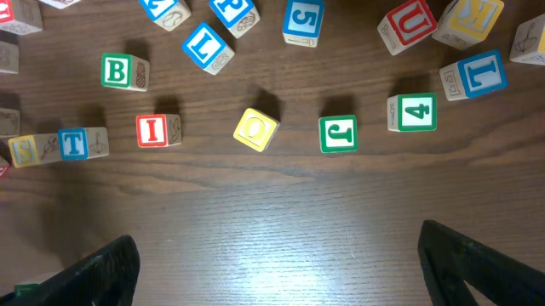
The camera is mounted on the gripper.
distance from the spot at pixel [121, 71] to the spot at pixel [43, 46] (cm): 12.1
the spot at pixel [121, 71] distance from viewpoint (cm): 25.1
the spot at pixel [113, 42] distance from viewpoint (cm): 28.1
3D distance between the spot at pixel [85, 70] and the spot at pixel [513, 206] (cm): 43.8
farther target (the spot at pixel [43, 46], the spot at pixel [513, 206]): spot at pixel [43, 46]
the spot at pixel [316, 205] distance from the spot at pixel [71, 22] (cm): 31.5
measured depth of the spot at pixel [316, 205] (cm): 27.1
